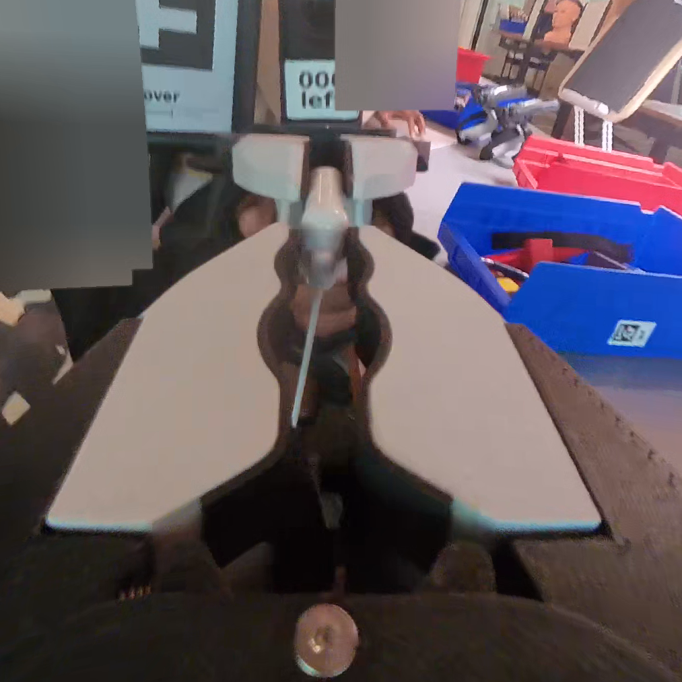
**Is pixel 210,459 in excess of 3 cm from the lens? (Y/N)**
Y.

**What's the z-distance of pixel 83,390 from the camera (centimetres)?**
Roughly 8.2 cm from the viewpoint.

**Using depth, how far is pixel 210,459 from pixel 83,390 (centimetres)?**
Straight line: 2.4 cm.

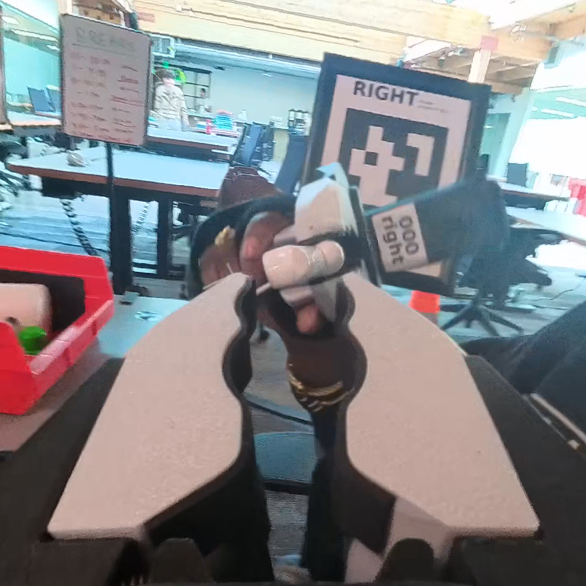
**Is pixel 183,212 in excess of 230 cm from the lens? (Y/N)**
Y.

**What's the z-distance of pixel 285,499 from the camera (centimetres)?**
Roughly 42.2 cm from the viewpoint.

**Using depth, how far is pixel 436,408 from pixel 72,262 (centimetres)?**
Straight line: 58.1 cm.

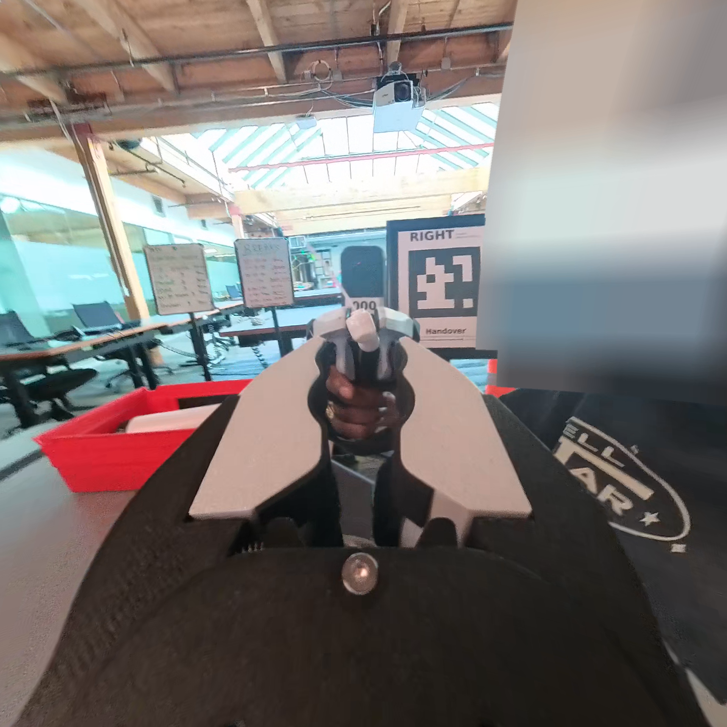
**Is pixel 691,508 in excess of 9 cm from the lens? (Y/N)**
Y.

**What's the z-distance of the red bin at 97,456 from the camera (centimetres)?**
Roughly 43.9 cm from the viewpoint.

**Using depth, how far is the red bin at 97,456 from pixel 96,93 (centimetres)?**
Straight line: 523.0 cm.

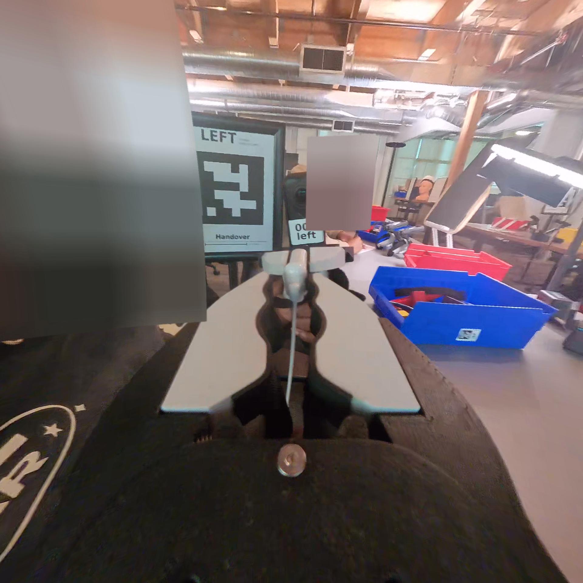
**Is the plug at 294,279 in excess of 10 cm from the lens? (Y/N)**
Y.

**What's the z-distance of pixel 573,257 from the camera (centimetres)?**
Roughly 76.5 cm from the viewpoint.

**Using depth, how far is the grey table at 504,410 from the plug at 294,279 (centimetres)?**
Straight line: 43.5 cm.

